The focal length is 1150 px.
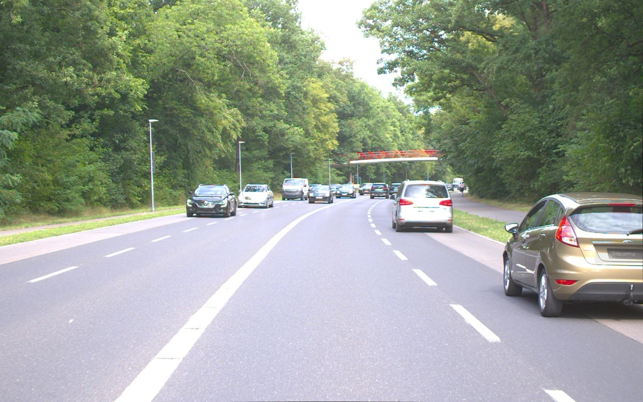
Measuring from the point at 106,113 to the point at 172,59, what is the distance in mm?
9712

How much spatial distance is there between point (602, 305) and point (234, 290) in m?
5.72

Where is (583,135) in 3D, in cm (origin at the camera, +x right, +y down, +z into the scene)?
(1380, -320, 5991)

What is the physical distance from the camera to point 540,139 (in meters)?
63.4

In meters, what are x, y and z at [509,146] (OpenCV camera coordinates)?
(10.86, -2.83, 65.45)

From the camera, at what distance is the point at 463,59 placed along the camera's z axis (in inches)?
2814

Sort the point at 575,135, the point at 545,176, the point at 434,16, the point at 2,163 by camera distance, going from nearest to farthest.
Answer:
the point at 2,163
the point at 575,135
the point at 545,176
the point at 434,16

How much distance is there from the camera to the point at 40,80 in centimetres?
4755

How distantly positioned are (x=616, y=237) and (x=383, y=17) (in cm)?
6265

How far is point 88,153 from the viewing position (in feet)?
181

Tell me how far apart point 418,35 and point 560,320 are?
206 feet

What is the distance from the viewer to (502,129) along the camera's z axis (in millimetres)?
77827

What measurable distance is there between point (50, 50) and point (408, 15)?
28.6 m

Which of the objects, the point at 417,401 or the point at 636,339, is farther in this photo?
the point at 636,339

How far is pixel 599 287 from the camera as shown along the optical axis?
1209 cm

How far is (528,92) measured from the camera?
7627 cm

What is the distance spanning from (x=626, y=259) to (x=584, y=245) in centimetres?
50

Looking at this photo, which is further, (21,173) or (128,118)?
(128,118)

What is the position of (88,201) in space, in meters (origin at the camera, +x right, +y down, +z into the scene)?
(-10.98, 0.21, 54.65)

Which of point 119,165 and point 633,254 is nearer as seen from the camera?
point 633,254

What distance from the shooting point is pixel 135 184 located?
70.9 m

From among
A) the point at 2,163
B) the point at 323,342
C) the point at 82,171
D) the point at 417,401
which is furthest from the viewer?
the point at 82,171

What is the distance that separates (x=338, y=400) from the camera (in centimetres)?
801
